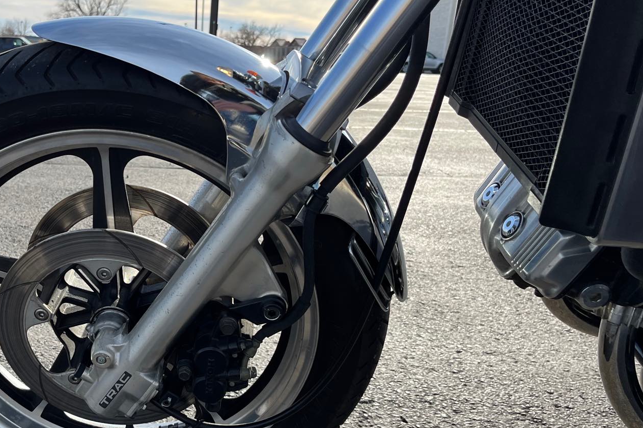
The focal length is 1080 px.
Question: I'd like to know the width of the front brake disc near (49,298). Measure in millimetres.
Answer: 275 millimetres

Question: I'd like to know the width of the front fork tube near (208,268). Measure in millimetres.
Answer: 49 millimetres

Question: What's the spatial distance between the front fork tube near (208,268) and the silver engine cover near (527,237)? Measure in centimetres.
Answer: 37.1 centimetres

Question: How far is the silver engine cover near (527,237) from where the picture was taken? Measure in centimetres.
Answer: 124.8 centimetres

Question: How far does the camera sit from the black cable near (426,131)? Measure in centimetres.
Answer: 128.5 centimetres

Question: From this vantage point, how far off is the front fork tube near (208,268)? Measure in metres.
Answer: 1.279 metres

